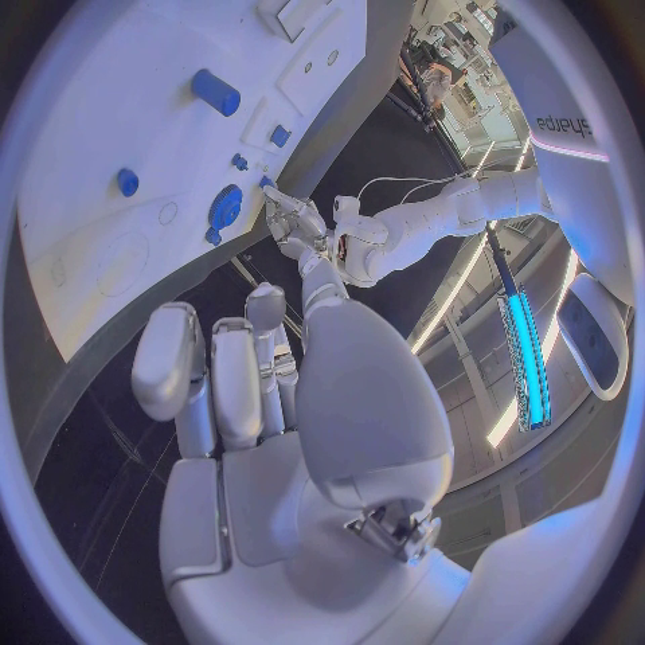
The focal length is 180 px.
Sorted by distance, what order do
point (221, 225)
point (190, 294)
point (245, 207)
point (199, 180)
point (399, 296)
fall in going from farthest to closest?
point (399, 296) → point (190, 294) → point (245, 207) → point (221, 225) → point (199, 180)

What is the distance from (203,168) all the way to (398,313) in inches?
52.53

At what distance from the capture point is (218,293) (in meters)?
0.761

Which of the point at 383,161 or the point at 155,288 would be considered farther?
the point at 383,161

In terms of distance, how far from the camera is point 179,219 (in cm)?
16.1

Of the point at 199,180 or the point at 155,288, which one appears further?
the point at 155,288

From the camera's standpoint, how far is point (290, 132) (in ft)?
0.751

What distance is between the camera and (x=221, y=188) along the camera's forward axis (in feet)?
0.648

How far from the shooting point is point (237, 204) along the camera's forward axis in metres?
0.232

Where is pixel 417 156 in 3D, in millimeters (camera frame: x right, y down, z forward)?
(503, -663, 677)

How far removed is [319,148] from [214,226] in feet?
1.149

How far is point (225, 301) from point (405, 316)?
1.205m

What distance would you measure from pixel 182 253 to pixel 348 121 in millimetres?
525

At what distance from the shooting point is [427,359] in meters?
2.967

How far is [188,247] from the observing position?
0.213m

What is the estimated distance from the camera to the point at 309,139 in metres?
0.313

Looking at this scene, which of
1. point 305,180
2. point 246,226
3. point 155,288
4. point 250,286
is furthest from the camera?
point 250,286

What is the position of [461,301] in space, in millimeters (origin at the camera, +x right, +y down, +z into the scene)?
(2874, -325, 2900)

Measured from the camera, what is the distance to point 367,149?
69.0 centimetres

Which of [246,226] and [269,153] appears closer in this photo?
[269,153]

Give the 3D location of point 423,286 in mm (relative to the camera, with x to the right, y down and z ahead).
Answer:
(827, -217, 1239)

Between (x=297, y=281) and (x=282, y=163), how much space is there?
703 mm

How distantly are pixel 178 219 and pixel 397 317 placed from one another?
4.411 ft
